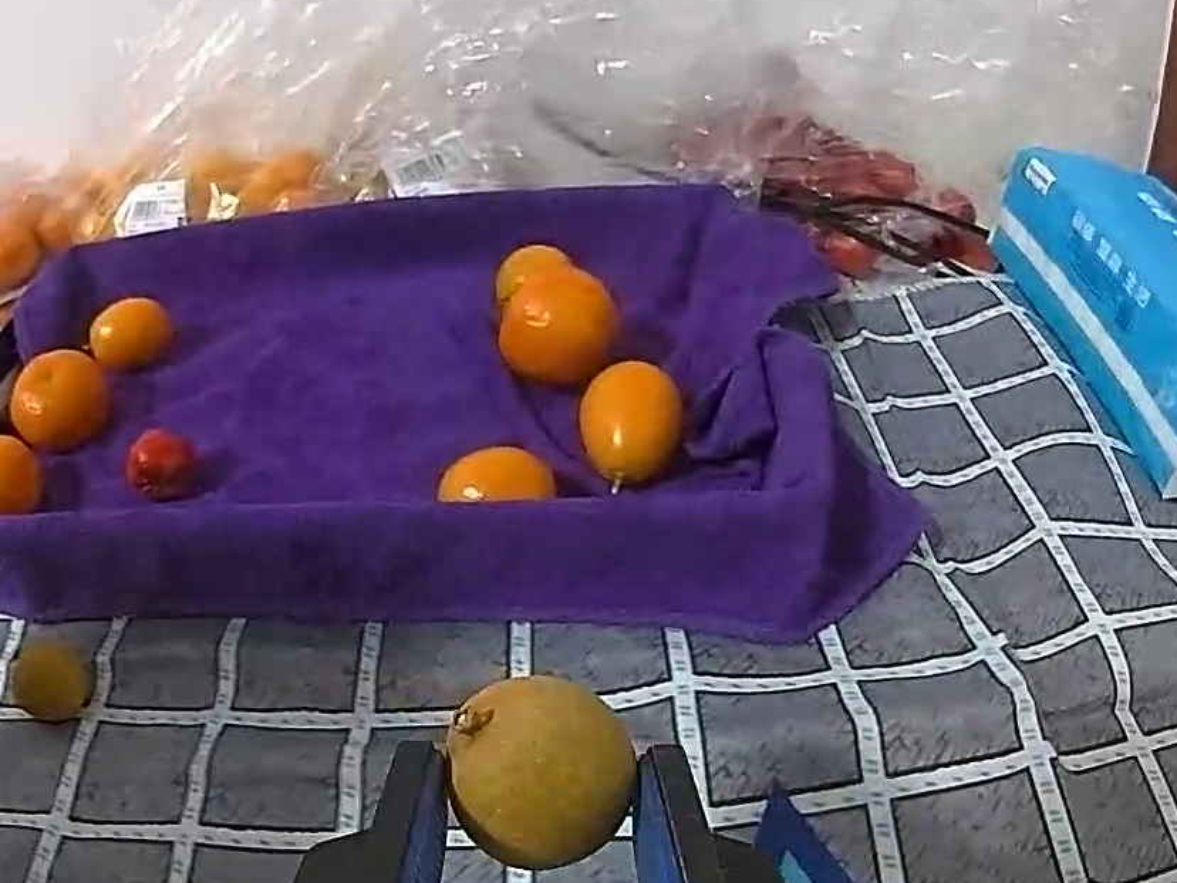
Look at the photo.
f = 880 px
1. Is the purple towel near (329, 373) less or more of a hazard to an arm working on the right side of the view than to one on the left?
Less.
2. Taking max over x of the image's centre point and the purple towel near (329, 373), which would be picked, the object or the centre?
The centre.
